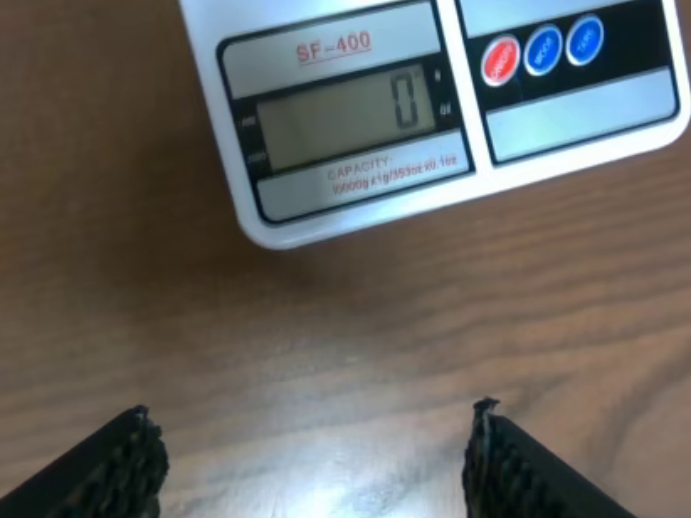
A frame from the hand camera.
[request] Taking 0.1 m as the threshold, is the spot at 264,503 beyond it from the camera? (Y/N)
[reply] Y.
